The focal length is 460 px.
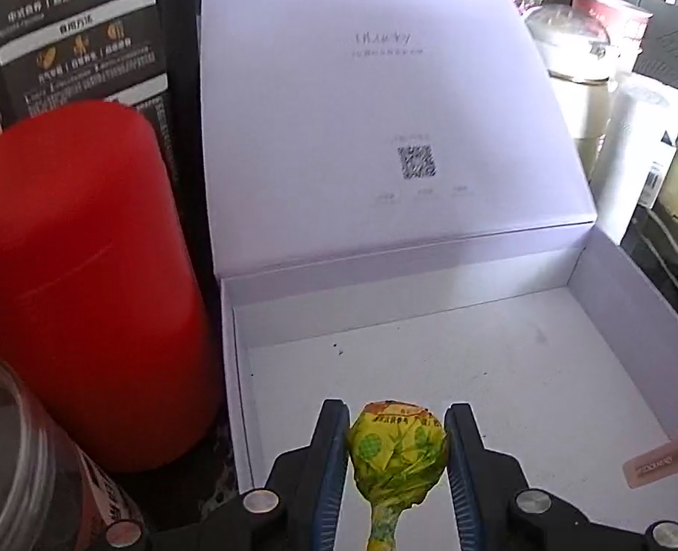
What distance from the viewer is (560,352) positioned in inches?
9.61

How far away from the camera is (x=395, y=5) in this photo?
26.4cm

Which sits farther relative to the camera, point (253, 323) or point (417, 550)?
point (253, 323)

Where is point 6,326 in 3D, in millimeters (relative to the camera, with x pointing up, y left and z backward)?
(-14, 106, -116)

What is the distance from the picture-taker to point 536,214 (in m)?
0.241

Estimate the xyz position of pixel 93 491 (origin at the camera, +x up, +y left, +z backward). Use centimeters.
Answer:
(-7.3, 8.8, -13.0)

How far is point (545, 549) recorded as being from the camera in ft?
0.199

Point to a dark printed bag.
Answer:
[22,1]

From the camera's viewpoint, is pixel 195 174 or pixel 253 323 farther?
pixel 195 174

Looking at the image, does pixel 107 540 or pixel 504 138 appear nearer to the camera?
pixel 107 540

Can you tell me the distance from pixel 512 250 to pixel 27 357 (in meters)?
0.241

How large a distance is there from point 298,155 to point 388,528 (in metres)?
0.187

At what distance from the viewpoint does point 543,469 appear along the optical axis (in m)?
0.193

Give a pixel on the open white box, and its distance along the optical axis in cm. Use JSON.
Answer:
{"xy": [677, 329], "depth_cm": 18.9}

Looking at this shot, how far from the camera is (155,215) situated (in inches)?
6.04

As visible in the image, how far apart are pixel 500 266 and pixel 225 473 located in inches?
7.42

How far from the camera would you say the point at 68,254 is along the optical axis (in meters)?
0.121

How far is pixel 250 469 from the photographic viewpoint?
0.507 ft

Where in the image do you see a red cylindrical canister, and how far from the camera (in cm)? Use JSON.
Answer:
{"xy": [74, 277], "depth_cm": 12.4}

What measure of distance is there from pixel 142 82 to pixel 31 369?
155mm
